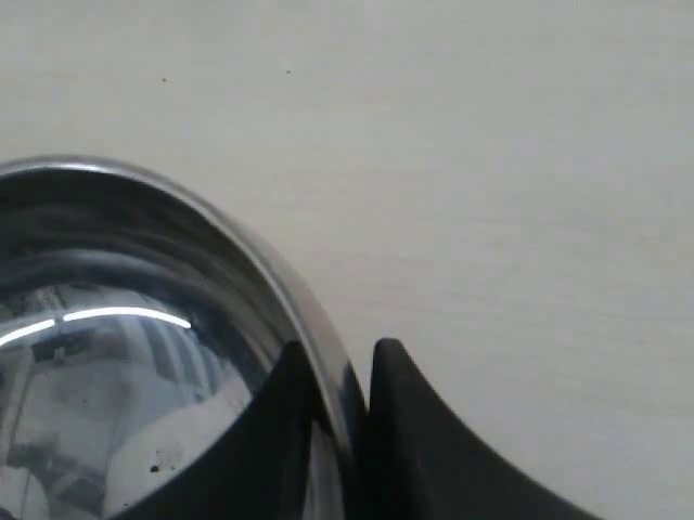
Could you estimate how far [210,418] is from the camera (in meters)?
0.15

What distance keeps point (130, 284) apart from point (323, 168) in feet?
0.22

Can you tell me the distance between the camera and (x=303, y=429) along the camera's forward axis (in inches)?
3.49

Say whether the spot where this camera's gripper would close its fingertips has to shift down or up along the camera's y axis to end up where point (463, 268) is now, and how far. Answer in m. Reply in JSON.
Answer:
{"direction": "up", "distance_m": 0.024}

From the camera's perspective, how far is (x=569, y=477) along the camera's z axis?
12.9cm

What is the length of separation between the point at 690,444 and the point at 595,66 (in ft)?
0.32

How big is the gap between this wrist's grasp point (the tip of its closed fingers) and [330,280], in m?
0.04

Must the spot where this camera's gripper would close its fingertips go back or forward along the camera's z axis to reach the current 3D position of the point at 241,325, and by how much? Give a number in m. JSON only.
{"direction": "forward", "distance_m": 0.030}

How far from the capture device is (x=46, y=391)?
0.16m

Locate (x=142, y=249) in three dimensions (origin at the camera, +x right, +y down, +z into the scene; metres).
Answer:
(-0.057, 0.003, 0.151)

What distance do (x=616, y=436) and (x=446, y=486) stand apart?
82 millimetres

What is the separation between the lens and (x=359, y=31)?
17.3cm

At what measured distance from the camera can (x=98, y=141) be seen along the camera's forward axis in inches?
7.59

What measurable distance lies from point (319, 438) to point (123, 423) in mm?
73

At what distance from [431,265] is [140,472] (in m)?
0.10

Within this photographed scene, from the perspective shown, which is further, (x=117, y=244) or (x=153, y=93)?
(x=153, y=93)

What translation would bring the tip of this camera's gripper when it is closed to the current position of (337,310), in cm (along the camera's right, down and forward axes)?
(-0.2, -1.1, 3.4)

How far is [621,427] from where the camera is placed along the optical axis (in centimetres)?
12.8

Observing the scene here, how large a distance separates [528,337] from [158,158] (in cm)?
13.1

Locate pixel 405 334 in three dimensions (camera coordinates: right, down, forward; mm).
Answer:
(16, 26, 148)

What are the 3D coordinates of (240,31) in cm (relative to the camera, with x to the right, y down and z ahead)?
(-3.6, -7.2, 18.6)

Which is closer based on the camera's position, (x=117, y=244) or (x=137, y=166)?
(x=117, y=244)

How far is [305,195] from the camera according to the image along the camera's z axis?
0.17 metres

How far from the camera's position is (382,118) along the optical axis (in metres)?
0.16
